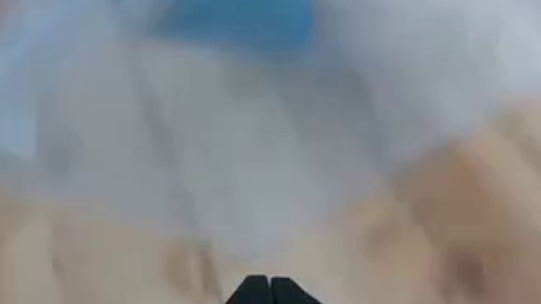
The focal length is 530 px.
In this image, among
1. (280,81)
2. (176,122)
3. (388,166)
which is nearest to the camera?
(388,166)

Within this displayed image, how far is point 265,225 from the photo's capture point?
23.1cm

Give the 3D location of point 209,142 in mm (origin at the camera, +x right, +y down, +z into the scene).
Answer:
(-31, -5, 269)

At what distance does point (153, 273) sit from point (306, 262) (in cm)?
8.4

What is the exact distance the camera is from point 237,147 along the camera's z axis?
258 mm

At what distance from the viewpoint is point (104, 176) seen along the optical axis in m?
0.30

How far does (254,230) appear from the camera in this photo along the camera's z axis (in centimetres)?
23.3

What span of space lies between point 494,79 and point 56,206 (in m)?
0.25

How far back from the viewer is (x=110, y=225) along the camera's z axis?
11.17 inches

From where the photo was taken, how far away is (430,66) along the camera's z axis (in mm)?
222

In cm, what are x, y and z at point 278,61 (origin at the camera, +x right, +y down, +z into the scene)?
(0.3, -4.3, 26.6)

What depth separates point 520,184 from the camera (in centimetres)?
18.5

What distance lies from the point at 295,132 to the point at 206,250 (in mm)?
67

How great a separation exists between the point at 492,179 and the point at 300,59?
0.11 metres

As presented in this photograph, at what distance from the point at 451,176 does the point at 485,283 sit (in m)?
0.04

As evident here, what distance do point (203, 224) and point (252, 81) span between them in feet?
0.25

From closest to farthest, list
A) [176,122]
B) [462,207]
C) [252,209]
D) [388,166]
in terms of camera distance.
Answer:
1. [462,207]
2. [388,166]
3. [252,209]
4. [176,122]

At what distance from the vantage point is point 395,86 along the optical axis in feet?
0.74

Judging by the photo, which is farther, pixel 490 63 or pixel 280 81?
pixel 280 81

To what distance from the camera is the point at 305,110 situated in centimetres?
24.5

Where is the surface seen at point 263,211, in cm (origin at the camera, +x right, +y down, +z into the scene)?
(-0.3, 2.6, 23.4)

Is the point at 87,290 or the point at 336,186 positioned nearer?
the point at 336,186
